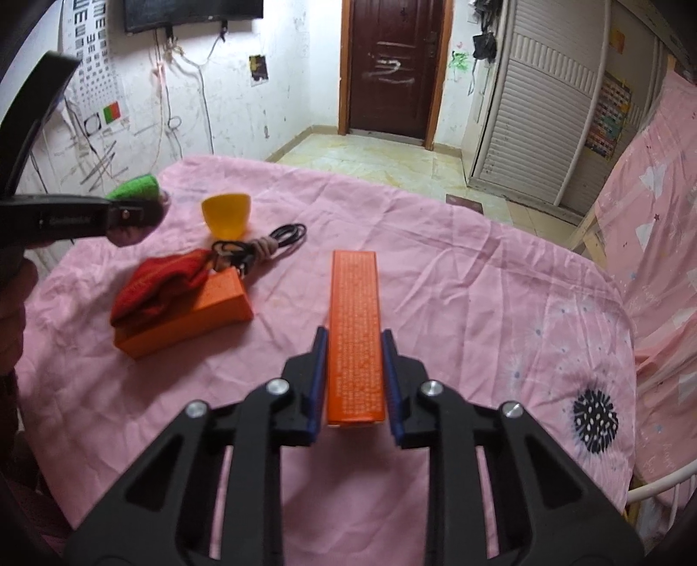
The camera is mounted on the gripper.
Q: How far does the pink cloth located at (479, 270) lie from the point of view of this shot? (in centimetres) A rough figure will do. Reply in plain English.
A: From the viewpoint of this photo, the pink cloth located at (479, 270) is 18 cm away.
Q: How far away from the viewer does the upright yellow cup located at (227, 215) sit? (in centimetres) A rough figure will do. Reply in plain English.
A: The upright yellow cup located at (227, 215) has a depth from the camera of 18 cm.
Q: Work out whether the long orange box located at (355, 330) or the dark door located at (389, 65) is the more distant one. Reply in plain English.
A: Of the two, the long orange box located at (355, 330) and the dark door located at (389, 65), the farther is the dark door.
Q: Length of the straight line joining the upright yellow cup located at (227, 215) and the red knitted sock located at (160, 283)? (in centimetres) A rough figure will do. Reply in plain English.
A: A string stretched from the upright yellow cup located at (227, 215) to the red knitted sock located at (160, 283) would measure 8 cm.
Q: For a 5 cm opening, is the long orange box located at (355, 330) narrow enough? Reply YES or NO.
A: YES
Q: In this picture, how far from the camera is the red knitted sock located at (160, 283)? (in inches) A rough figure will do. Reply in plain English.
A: From the lens, the red knitted sock located at (160, 283) is about 5 in away.
